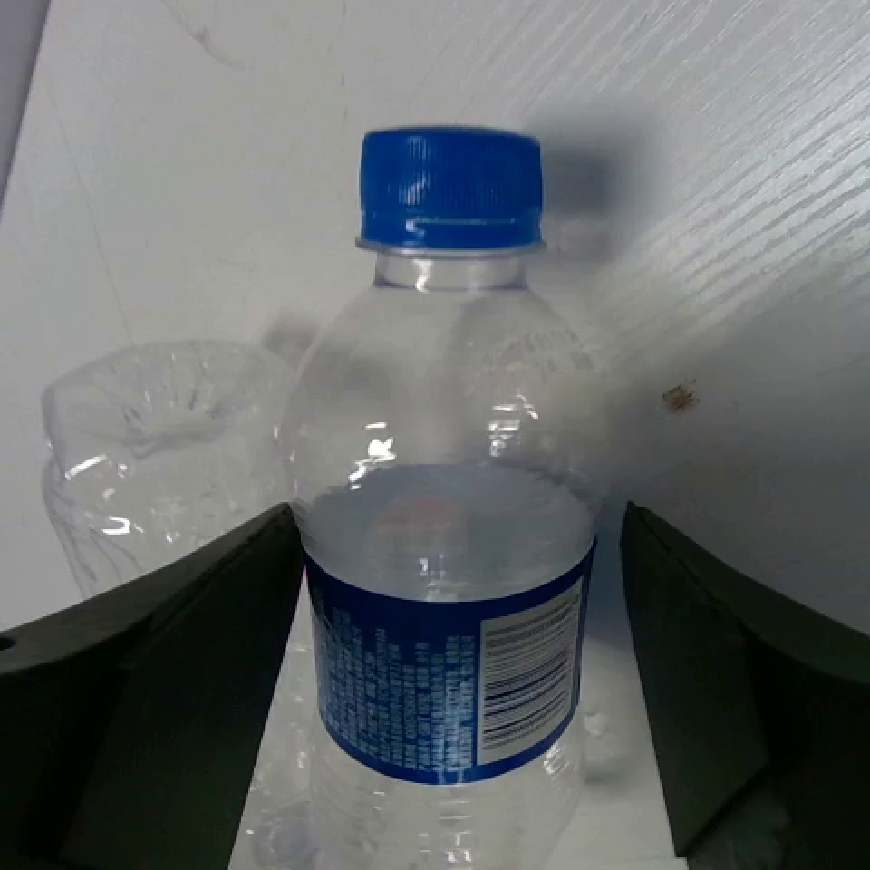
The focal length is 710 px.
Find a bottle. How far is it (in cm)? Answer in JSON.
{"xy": [443, 425], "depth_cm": 10.8}
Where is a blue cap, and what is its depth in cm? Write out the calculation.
Position in the image: (439, 185)
Opposite edges: (361, 188), (541, 188)
Apparent size = 541 - 361 = 180 px
Actual size ~ 2.8 cm
Depth = focal length * actual size / apparent size = 710 * 2.8 / 180 = 11.0 cm
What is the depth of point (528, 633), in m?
0.12
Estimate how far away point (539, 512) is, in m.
0.11
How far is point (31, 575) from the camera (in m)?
0.42
